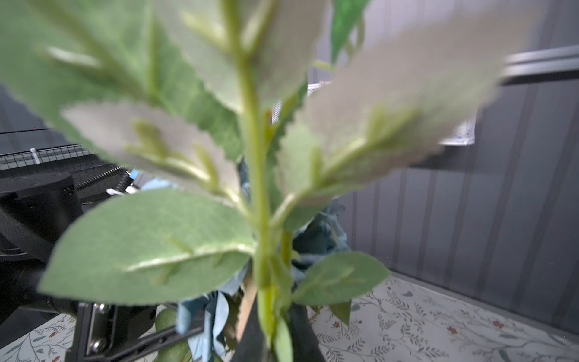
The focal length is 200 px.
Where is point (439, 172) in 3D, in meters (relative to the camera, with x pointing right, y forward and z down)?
(0.343, 0.435, -0.011)

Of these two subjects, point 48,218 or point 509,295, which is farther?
point 509,295

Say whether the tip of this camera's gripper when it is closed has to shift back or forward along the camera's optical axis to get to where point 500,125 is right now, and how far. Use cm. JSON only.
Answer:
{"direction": "forward", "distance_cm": 26.9}

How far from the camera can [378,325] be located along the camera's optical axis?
16.73 inches

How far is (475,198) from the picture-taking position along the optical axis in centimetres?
41.0

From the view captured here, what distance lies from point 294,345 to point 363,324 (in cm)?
47.2

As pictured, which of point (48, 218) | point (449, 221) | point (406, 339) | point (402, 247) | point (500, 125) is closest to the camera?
point (48, 218)

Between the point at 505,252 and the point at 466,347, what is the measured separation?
0.617 feet

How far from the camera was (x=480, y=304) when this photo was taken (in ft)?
1.46

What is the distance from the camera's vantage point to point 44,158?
0.50 meters

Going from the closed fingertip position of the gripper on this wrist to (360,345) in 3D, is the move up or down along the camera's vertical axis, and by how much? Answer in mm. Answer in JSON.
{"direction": "down", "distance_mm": 253}

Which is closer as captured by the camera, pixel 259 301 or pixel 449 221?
pixel 259 301

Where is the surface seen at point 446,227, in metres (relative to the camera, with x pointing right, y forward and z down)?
(0.372, 0.454, 0.104)

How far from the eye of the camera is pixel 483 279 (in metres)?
0.44

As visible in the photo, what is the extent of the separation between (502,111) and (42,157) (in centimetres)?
99.3

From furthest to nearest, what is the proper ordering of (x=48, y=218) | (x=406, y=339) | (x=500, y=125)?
(x=406, y=339) > (x=500, y=125) > (x=48, y=218)

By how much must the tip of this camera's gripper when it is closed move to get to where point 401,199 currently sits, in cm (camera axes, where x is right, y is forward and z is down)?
(29.5, 40.0, 0.0)

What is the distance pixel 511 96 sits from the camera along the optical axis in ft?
1.14

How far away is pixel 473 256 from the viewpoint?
438 millimetres

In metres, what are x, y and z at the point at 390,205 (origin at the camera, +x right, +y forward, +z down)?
(0.280, 0.513, 0.065)

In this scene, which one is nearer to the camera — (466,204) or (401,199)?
(466,204)

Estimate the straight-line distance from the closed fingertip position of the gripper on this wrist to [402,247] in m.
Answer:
0.54

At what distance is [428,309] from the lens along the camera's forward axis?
1.454 ft

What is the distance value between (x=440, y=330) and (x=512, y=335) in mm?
125

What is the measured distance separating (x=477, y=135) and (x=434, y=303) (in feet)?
1.14

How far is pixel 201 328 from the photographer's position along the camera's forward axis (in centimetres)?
14.1

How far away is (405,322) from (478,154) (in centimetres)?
34.9
